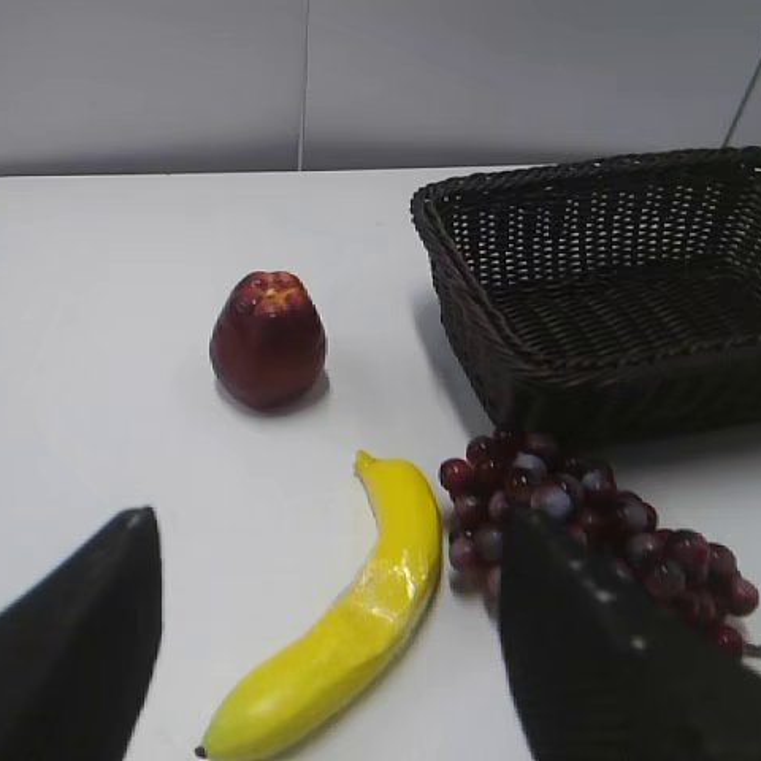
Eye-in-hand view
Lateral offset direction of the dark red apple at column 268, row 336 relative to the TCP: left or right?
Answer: Left.
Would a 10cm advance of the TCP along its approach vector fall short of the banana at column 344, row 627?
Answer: Yes.
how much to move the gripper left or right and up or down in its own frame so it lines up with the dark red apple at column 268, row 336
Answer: 33mm to the left, 76mm down.
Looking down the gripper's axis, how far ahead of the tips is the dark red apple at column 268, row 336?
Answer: 332mm.
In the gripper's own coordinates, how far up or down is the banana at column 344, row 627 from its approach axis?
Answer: 173mm down.
